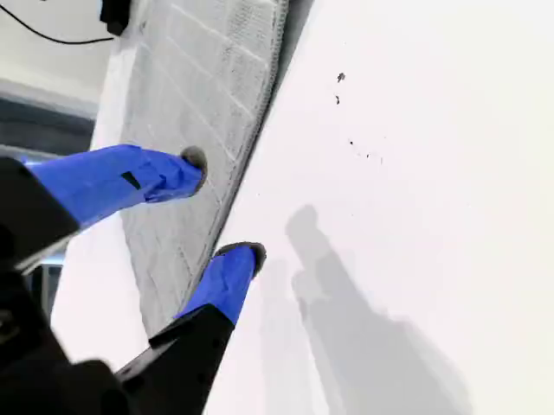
Which is farther away in this picture, pixel (392, 239) or pixel (526, 44)?
Pixel (392, 239)
From this vantage point, how far off is pixel (461, 109), in cm?
11.5 cm
How far off is pixel (476, 284) from pixel (461, 109), in cm?
5.0 cm
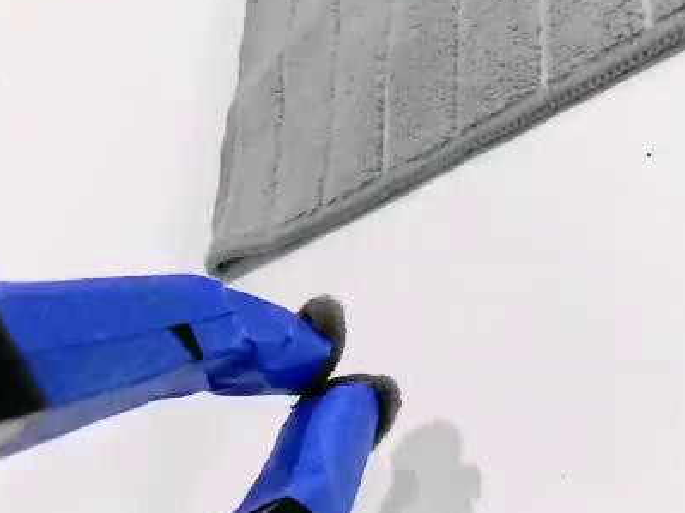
Which is farther away in this picture, pixel (629, 501) or pixel (545, 146)?
Pixel (545, 146)
From this vantage point, how far off is pixel (584, 313), in cm?
14.1 cm
How far off is pixel (605, 249) from pixel (557, 512), in cm?
4.9 cm
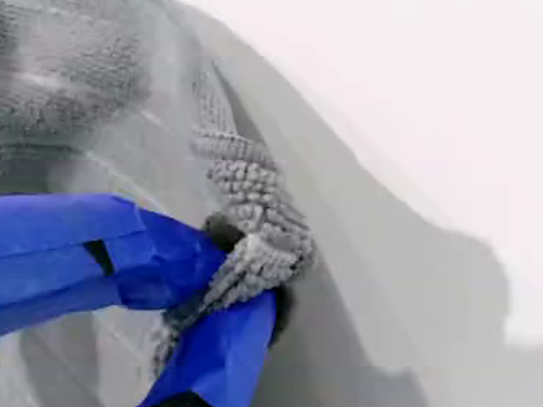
From this vantage point, how far off is pixel (427, 259), in cm?
18.5 cm
How far off is pixel (427, 259) from pixel (409, 91), in cm?
4.4 cm
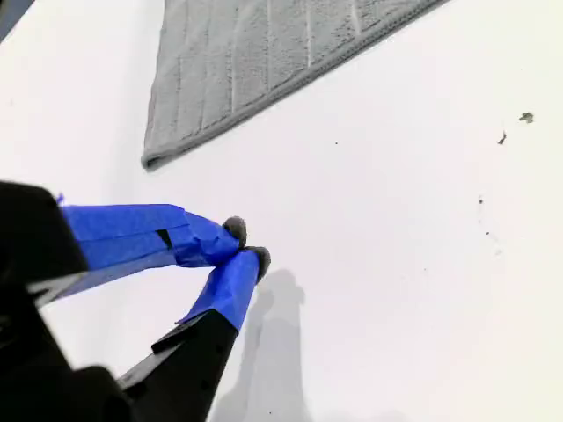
From this vantage point, how far off is pixel (509, 129), in cm?
13.1 cm
How far off is pixel (380, 336) from pixel (530, 112), in cm?
8.8 cm
